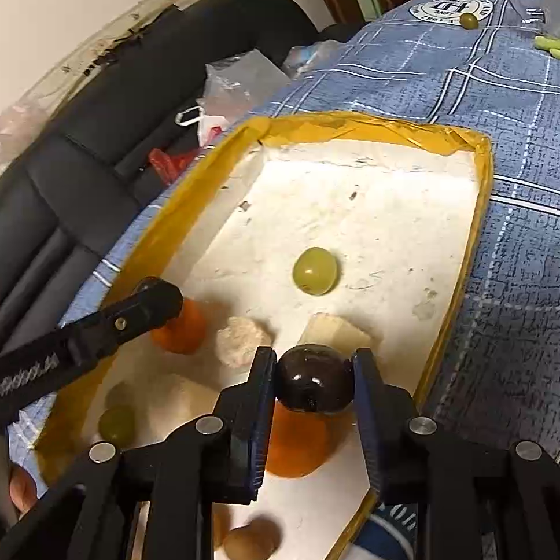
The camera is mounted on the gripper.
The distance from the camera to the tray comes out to 0.22m.
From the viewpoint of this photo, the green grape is 0.19m away.
